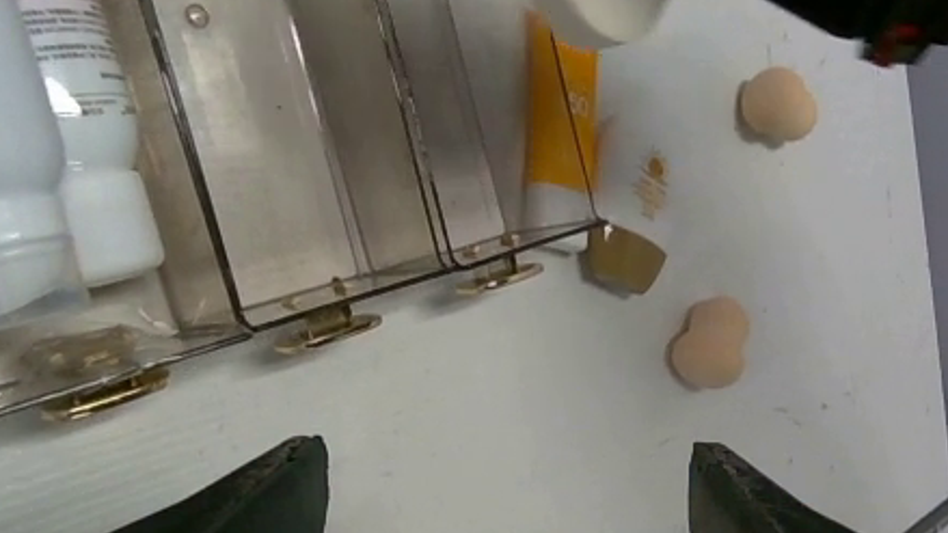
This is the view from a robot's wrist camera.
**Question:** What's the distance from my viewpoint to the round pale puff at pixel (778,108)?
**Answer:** 50 centimetres

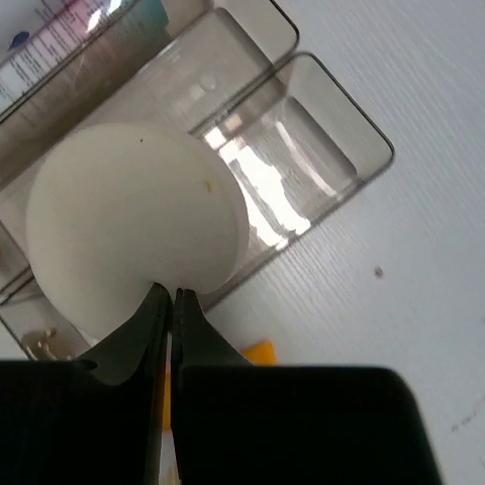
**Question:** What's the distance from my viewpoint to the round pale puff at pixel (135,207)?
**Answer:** 13 centimetres

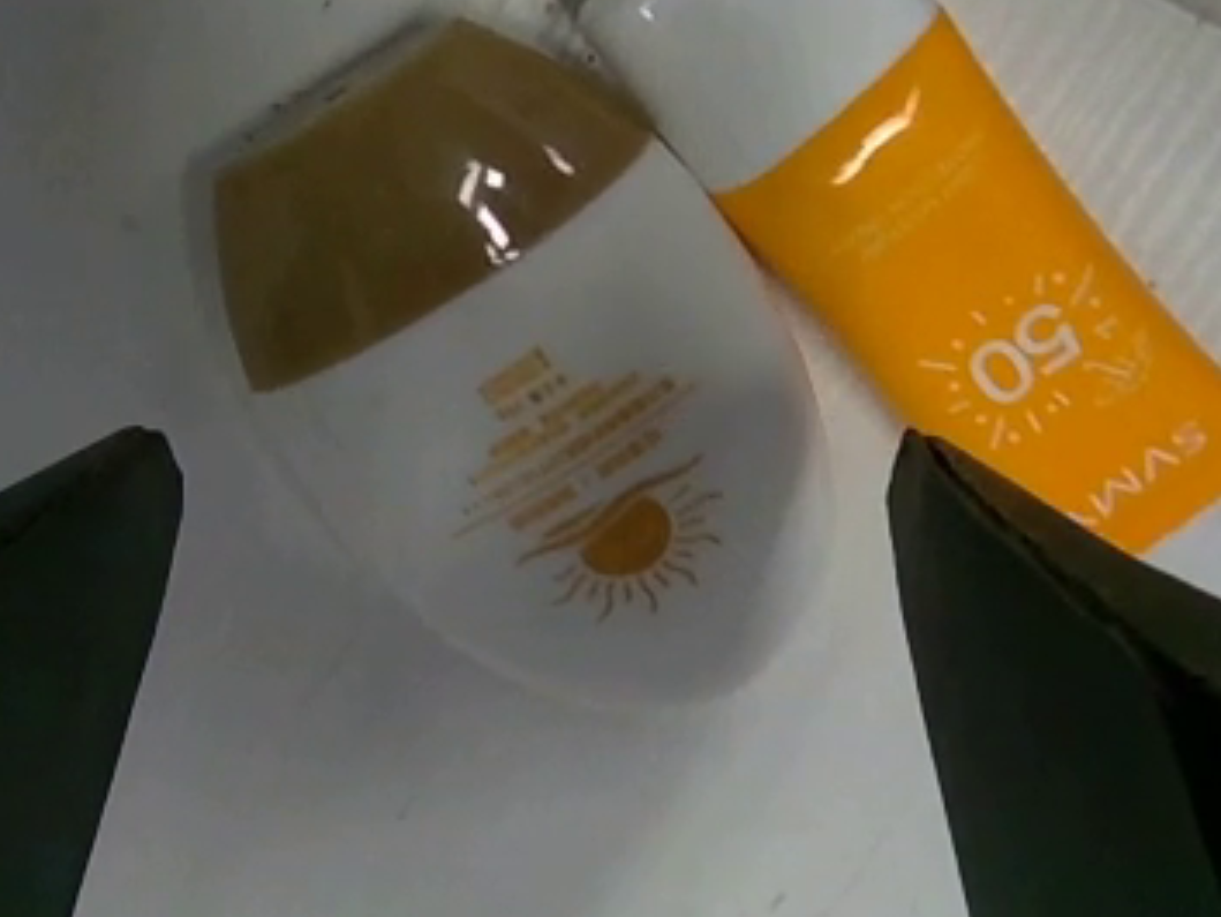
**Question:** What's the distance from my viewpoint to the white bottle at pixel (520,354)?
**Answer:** 15 centimetres

